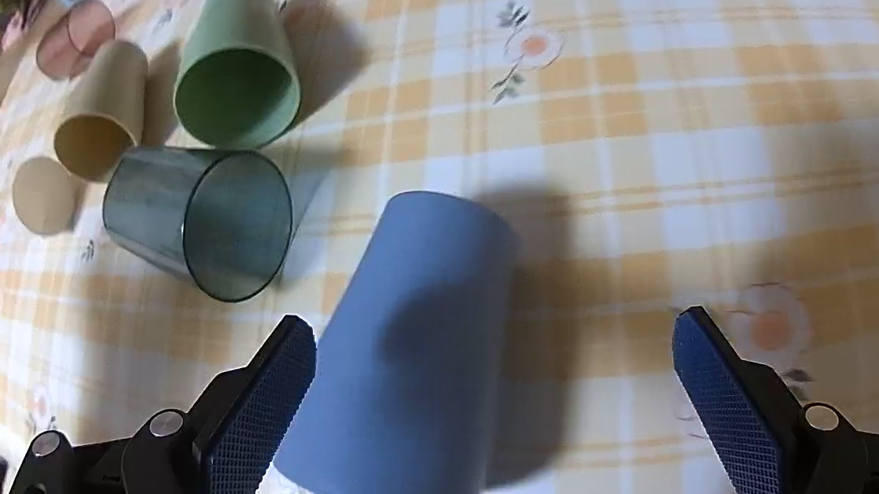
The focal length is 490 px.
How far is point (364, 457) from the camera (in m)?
0.116
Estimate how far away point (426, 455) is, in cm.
12.1
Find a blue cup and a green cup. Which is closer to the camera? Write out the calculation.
Blue cup: pixel (390, 433), depth ≈ 12.1 cm
Green cup: pixel (237, 88), depth ≈ 27.0 cm
Compare the depths: 12.1 < 27.0
Closer: blue cup
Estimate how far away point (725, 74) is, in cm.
21.5
